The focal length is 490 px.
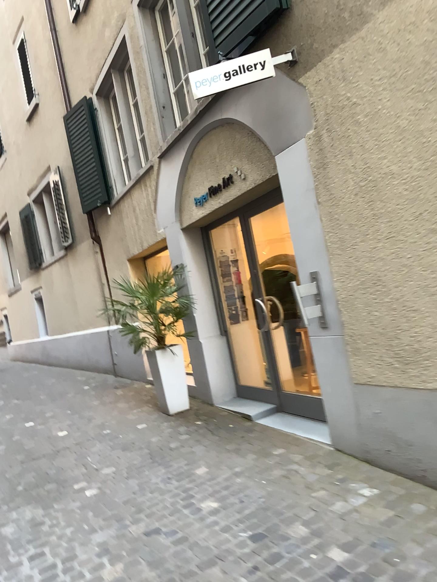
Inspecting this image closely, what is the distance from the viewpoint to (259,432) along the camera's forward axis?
4.18 meters

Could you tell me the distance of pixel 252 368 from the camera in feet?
16.3

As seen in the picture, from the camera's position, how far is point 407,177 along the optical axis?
8.39 ft

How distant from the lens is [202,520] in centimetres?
281

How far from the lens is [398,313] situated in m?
2.78

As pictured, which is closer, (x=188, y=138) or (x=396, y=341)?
(x=396, y=341)

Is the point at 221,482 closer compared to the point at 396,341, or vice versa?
the point at 396,341

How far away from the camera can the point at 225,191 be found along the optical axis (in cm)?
436

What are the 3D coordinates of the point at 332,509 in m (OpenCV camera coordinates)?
(0.62, 1.21, 2.69)

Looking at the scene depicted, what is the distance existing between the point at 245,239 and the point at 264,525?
8.69 feet

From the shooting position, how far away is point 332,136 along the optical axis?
3.01 m

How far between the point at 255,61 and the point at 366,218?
1269mm

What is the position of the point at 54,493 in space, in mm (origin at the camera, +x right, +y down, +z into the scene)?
(-1211, 1502, 3596)

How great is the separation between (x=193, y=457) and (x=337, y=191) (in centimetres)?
229

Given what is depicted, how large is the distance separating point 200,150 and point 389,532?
3659 mm

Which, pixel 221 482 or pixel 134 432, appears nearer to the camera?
pixel 221 482

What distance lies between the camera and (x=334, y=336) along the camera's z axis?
3.34 metres

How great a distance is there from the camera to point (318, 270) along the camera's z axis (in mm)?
3340

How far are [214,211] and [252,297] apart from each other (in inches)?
35.5

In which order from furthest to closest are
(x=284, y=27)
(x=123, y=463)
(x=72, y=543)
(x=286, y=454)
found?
(x=123, y=463) → (x=286, y=454) → (x=284, y=27) → (x=72, y=543)

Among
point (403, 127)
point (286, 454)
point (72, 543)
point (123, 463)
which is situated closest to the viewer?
point (403, 127)

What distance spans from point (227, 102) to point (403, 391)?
106 inches

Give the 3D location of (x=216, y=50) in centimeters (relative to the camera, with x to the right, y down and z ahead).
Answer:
(-2, -179, 366)
